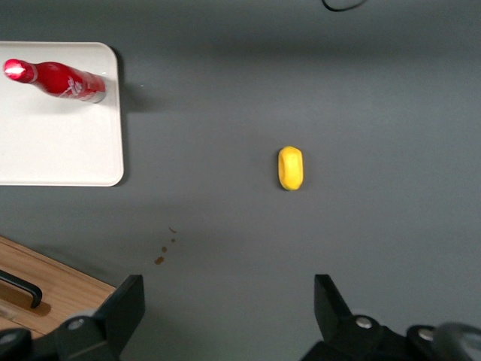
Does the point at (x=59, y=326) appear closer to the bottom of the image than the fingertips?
yes
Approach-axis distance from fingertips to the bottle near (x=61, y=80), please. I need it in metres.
0.285 m
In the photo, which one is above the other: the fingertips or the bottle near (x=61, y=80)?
the bottle near (x=61, y=80)
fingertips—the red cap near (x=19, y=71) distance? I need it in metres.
0.399 m
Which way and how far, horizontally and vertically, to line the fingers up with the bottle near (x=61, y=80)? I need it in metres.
left: 0.258 m, then up: 0.164 m
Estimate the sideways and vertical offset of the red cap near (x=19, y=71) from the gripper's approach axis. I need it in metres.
left: 0.279 m, then up: 0.165 m
